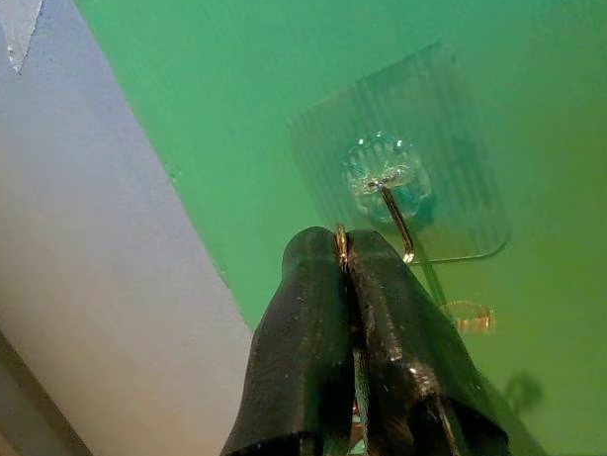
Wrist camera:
Estimate depth: the point at (571, 68). I need it in cm.
8.4 centimetres.
what is distance of the hook at pixel (391, 207) to the camera
I need it in cm.
12.2 centimetres.
How far off is the point at (431, 302) from whoever took this picture? I need it in cm.
7.0 centimetres.
